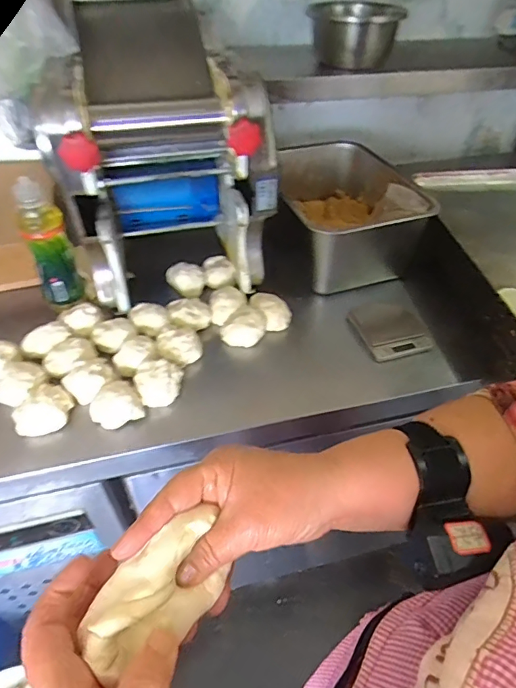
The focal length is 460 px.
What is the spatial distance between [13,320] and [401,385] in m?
0.705

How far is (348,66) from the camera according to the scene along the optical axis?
0.906 meters

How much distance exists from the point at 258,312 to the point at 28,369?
36.3 cm

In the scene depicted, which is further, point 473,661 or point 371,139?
point 371,139

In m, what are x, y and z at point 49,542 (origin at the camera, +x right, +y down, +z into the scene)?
(-0.339, 0.324, 0.760)

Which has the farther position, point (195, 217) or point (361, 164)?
point (361, 164)

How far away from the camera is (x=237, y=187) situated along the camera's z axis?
2.537 feet

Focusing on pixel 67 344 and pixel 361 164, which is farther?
pixel 361 164

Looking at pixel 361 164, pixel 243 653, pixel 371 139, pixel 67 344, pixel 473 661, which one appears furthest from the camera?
pixel 371 139

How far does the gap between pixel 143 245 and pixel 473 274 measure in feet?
2.097

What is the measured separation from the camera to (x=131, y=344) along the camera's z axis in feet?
2.409

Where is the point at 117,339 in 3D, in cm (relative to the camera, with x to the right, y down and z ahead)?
(-22.3, -0.6, 74.4)

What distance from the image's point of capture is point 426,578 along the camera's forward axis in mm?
264

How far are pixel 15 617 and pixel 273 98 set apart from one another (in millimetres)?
1103

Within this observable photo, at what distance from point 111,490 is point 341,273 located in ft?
1.757

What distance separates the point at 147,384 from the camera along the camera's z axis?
0.676m

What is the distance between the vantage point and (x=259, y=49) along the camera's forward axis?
3.427ft

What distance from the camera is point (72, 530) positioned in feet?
2.453

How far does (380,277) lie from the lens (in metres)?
0.879

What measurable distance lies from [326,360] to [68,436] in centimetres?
42.9

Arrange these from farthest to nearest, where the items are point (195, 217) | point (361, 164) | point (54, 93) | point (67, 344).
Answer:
1. point (361, 164)
2. point (195, 217)
3. point (67, 344)
4. point (54, 93)

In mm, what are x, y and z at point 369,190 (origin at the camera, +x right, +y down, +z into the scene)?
(259, -354, 1064)

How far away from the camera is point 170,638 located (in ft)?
0.756
